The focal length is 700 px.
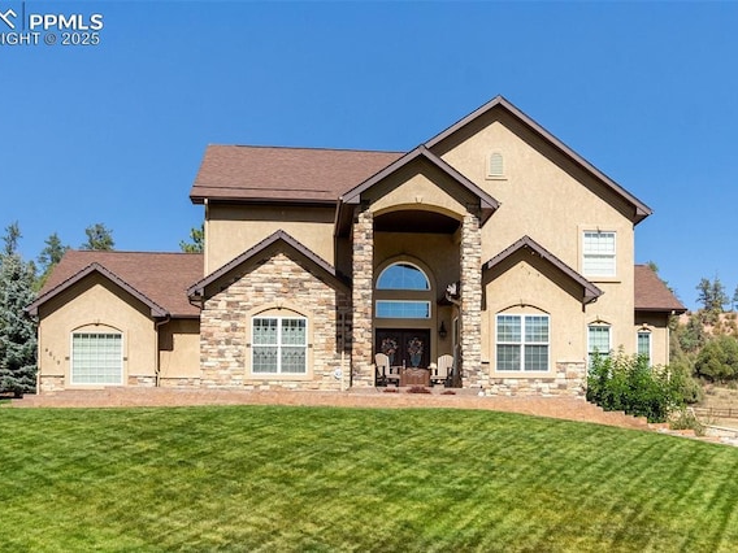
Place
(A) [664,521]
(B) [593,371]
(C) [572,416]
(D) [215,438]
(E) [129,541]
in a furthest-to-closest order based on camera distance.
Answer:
1. (B) [593,371]
2. (C) [572,416]
3. (D) [215,438]
4. (A) [664,521]
5. (E) [129,541]

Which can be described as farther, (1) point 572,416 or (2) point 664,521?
(1) point 572,416

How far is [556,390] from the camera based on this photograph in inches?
844

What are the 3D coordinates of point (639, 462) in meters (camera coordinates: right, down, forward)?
(5.18, 3.57, 13.51)

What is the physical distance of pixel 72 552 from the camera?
28.1 ft

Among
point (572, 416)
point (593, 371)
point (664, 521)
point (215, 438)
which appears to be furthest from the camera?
point (593, 371)

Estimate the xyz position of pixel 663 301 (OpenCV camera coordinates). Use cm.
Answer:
(1066, 92, 2559)

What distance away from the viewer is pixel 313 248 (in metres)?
24.0

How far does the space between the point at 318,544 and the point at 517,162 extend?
1754 cm

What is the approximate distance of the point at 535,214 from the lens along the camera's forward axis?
2402 cm

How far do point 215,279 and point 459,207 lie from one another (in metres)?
7.46

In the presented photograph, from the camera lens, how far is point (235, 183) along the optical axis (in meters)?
24.3

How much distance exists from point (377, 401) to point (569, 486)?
261 inches

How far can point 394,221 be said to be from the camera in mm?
22409

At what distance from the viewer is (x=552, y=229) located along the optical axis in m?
24.1

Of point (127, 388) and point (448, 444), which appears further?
point (127, 388)

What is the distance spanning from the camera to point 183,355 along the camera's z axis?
76.9 ft

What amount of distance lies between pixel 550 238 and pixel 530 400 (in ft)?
25.5

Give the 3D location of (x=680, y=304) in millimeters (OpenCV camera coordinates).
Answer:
(11311, 1014, 25684)

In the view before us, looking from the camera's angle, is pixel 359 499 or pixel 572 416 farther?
pixel 572 416

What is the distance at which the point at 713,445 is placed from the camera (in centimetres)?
1587

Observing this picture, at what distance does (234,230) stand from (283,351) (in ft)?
16.9

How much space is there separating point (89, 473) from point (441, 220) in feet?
44.4
